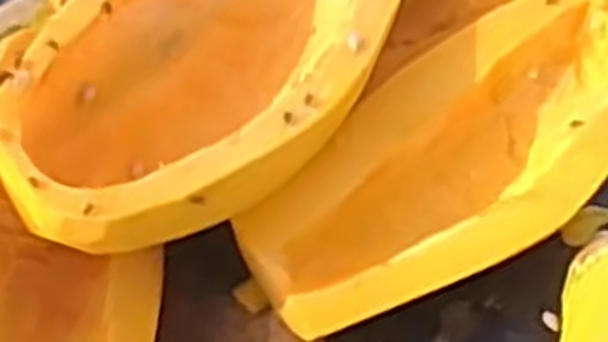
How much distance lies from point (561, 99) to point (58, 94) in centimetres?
28.1

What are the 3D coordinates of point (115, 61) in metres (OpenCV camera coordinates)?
(-0.098, -0.057, 0.579)

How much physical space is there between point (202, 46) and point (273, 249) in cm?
12.2

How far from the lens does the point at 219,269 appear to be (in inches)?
23.89

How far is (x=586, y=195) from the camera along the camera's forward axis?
0.58m

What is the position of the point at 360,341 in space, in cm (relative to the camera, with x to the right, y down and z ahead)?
(3.0, 8.9, 58.1)

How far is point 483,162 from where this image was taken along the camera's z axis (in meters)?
0.62

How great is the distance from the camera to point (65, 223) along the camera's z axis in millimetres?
503

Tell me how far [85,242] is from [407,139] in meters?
0.19

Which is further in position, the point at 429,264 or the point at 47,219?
the point at 429,264

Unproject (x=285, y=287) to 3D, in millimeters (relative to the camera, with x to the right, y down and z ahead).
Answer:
(-9, 59, 562)

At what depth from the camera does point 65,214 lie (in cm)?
50.3

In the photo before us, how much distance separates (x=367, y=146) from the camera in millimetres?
595

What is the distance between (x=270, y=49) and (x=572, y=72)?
17.5 cm

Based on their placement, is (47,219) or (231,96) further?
(231,96)

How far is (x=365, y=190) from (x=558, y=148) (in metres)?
0.11

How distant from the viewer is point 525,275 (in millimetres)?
599

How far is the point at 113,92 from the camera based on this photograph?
586mm

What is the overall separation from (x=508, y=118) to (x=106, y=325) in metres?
0.25

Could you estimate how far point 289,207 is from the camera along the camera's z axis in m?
0.58
